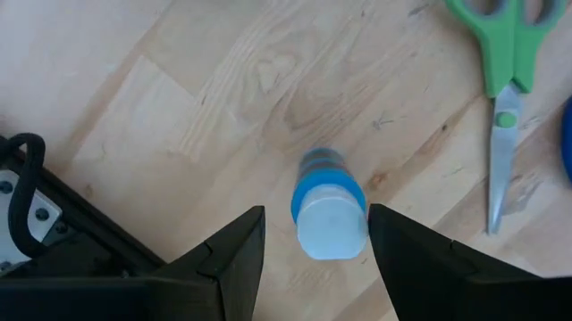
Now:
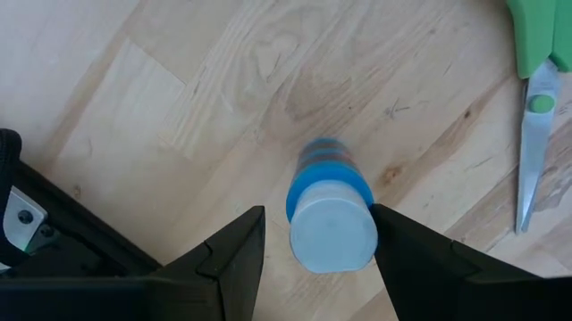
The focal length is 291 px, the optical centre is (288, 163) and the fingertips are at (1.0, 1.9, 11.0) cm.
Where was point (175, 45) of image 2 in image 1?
[185, 62]
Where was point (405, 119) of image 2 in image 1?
[390, 130]
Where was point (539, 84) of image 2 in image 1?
[504, 103]
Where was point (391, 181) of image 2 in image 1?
[377, 186]
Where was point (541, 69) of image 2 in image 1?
[505, 90]
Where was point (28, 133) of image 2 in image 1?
[47, 138]
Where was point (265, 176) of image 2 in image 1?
[265, 179]
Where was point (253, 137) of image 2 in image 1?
[254, 144]
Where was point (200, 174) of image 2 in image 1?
[205, 176]
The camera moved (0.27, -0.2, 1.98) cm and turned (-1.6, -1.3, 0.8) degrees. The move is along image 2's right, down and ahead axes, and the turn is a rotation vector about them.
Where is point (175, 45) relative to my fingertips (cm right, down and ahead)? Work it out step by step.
In image 1: (185, 62)
Lens distortion: small
Without the rotation = (185, 62) rotated by (1.6, 1.3, -0.8) degrees = (190, 55)
Parallax in x = 190 - 175 = 15 px
Pixels from centre = 190 - 288 = -98 px
Depth = (focal length * move right - pixels from centre * move ahead) / parallax = (291 * 0.27 - (-98) * 1.98) / 15 = (78.57 - (-194.04)) / 15 = 272.61 / 15 = 18.2 cm
Right of the camera = (x - centre x) * depth / focal length = (175 - 288) * 18.2 / 291 = -7.1 cm
Down from the camera = (y - centre y) * depth / focal length = (45 - 163) * 18.2 / 291 = -7.4 cm
Offset = (right, down, depth) - fingertips = (-7.1, -7.4, 18.2) - (1.0, 1.9, 11.0) = (-8.1, -9.3, 7.2) cm
Between the fingers? no
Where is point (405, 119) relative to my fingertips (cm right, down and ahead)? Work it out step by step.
In image 1: (390, 130)
Lens distortion: small
Without the rotation = (390, 130) rotated by (1.6, 1.3, -0.8) degrees = (397, 120)
Parallax in x = 397 - 405 = -8 px, too small to triangulate
Depth: about 17.1 cm
Right of the camera = (x - centre x) * depth / focal length = (405 - 288) * 17.1 / 291 = 6.9 cm
Down from the camera = (y - centre y) * depth / focal length = (119 - 163) * 17.1 / 291 = -2.6 cm
Offset = (right, down, depth) - fingertips = (6.9, -2.6, 17.1) - (1.0, 1.9, 11.0) = (5.9, -4.5, 6.1) cm
Between the fingers? no
